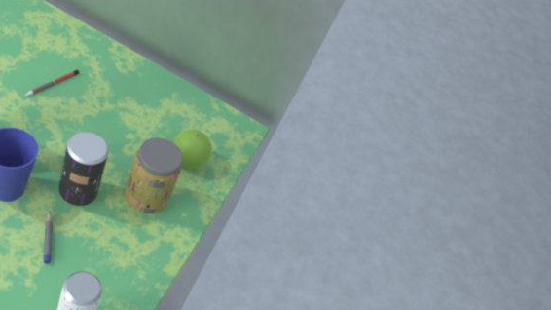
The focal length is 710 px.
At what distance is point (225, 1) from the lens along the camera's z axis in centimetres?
132.9

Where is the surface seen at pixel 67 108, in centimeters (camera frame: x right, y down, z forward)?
(-38.5, -8.6, 130.0)

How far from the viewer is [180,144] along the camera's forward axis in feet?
4.16

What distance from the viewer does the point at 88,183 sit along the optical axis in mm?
1128

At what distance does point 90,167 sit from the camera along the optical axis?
109.5 centimetres

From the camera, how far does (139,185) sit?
115.8 cm

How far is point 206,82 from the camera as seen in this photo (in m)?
1.47

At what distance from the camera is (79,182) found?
1.12 meters

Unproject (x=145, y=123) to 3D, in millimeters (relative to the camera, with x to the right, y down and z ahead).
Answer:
(-247, -61, 1344)

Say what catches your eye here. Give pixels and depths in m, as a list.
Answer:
- can (83, 168): 1.095 m

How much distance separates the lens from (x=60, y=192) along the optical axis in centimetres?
116.4
